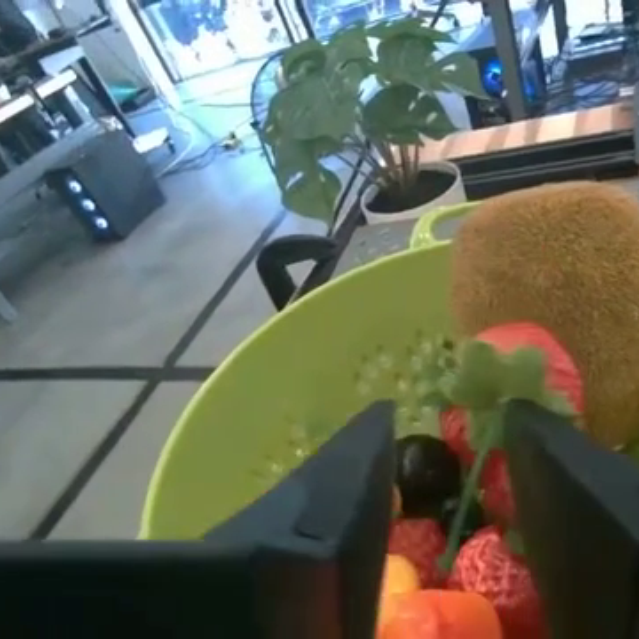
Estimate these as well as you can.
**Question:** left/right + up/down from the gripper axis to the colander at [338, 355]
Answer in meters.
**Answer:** left: 0.036 m, down: 0.029 m

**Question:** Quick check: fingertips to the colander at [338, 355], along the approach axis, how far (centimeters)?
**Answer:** 10.2 cm

